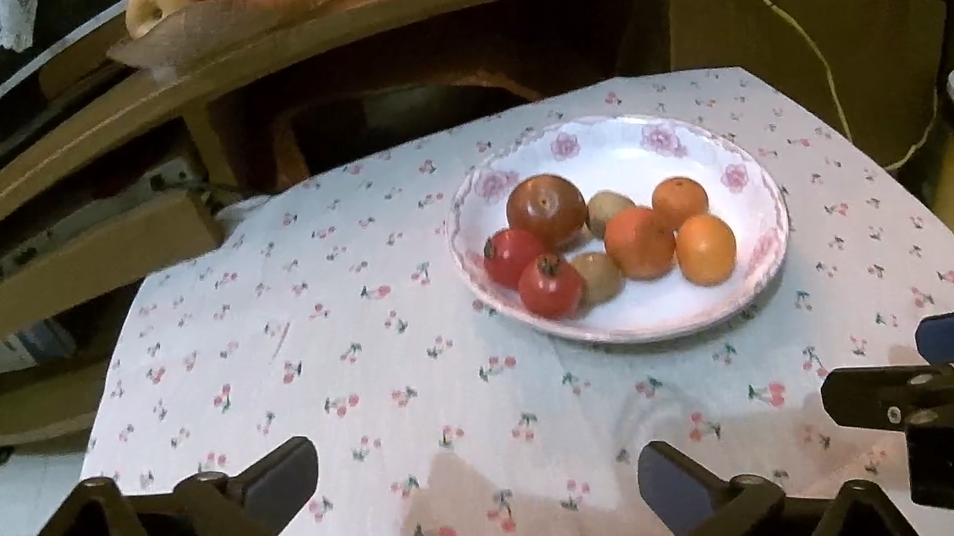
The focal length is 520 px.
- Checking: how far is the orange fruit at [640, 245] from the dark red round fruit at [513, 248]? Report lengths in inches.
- My estimate is 2.4 in.
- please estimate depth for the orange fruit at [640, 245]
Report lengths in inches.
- It's about 9.3 in away.
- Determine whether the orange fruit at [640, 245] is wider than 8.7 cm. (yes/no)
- no
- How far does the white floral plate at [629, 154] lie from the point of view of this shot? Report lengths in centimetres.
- Approximately 31.3 cm.
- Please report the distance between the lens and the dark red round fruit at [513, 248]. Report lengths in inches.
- I'd estimate 9.7 in.
